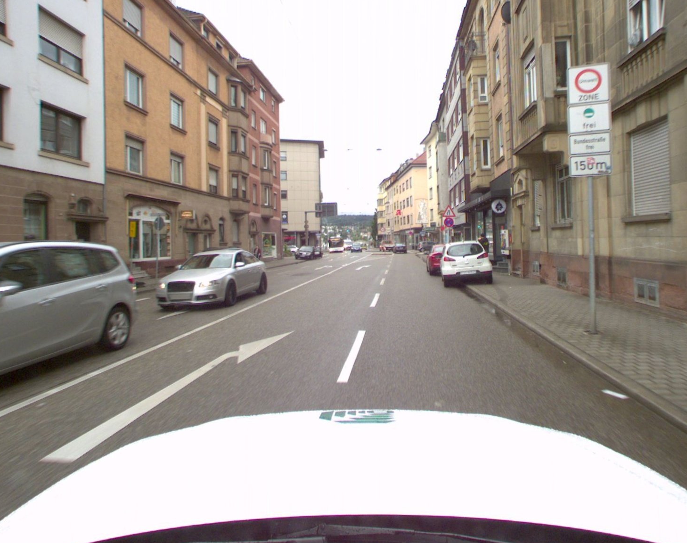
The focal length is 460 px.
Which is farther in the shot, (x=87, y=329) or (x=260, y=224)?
(x=260, y=224)

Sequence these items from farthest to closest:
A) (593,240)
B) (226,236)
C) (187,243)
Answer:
(226,236), (187,243), (593,240)

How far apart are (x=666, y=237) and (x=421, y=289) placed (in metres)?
7.76

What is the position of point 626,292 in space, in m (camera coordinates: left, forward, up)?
(-5.96, 9.60, -0.43)

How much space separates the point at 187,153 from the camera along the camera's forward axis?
26423mm

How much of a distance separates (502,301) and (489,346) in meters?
4.63

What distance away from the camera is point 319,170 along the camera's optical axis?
76943mm

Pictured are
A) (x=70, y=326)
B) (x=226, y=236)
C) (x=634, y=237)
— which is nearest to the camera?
(x=70, y=326)

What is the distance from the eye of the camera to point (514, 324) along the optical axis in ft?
28.3

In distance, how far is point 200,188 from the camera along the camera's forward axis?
28.1 m

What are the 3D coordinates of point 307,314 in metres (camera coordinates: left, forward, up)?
(0.78, 10.07, -0.89)

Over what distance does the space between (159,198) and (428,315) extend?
18.0 m

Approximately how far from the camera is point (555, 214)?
525 inches

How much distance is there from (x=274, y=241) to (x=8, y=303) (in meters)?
40.6

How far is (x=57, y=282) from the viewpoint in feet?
19.2

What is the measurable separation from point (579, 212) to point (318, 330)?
7.42 metres

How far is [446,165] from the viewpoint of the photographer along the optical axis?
43.0 metres

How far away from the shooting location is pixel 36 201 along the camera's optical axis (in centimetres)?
1586

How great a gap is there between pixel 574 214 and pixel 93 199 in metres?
17.5

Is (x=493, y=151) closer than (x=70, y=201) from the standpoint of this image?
No

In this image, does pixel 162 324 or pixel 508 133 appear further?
pixel 508 133

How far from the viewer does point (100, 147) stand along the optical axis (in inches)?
735

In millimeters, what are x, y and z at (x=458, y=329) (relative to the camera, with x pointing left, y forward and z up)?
(-2009, 8096, -986)
